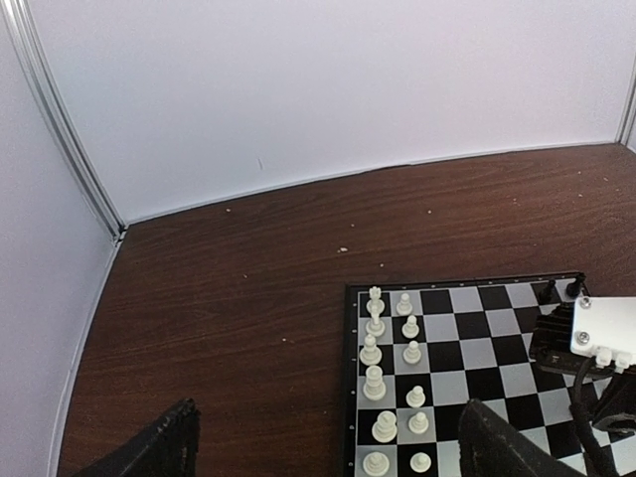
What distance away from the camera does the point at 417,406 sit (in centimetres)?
24.6

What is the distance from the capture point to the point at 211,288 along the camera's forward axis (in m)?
0.400

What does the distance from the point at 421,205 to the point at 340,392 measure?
29.6 cm

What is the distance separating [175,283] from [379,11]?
48.9 cm

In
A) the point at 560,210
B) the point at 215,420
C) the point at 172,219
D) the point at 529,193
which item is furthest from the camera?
the point at 172,219

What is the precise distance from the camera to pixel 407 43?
1.469ft

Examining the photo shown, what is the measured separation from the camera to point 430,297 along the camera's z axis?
329 mm

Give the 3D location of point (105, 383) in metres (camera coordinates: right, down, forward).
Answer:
(-0.256, 0.156, 0.307)

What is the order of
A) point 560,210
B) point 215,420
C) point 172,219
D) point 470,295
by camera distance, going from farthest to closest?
1. point 172,219
2. point 560,210
3. point 470,295
4. point 215,420

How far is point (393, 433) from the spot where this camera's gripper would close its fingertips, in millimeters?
171

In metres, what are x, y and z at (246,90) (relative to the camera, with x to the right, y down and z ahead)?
(-0.124, -0.242, 0.466)

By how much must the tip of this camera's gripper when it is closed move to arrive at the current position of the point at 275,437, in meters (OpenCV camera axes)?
(-0.047, 0.112, 0.165)

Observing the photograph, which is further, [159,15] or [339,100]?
[339,100]

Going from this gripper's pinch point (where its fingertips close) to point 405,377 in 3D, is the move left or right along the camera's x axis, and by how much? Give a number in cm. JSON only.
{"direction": "right", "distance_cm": 6.6}

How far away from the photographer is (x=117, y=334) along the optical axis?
359 millimetres

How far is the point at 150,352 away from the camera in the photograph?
336 mm

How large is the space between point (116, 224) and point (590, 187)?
882 millimetres

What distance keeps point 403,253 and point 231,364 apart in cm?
23.7

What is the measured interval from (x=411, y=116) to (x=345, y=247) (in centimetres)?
27.8

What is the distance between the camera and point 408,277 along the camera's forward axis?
1.226 ft

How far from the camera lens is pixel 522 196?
0.460 meters

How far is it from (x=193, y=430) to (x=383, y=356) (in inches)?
8.81

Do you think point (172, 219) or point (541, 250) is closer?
point (541, 250)

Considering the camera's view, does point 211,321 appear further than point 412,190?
No

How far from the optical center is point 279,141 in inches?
20.82

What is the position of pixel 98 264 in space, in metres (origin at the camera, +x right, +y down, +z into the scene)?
(-0.410, 0.030, 0.504)

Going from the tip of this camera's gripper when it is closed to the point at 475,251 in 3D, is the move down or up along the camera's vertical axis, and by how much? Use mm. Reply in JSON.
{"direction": "up", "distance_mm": 48}
